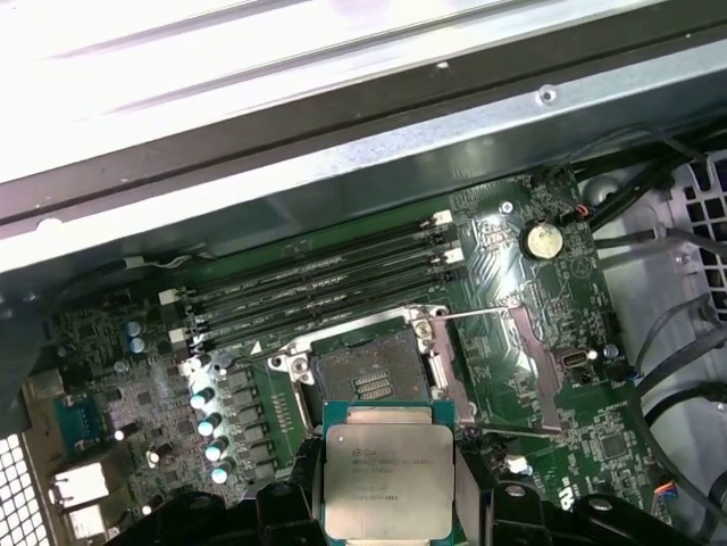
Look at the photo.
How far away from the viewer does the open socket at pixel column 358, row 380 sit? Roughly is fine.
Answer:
around 25 centimeters
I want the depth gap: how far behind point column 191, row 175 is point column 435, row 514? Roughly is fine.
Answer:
around 5 centimeters
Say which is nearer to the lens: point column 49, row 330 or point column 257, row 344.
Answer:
point column 49, row 330
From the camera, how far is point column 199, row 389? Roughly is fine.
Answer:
around 25 centimeters
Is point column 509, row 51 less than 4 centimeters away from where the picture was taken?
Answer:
no
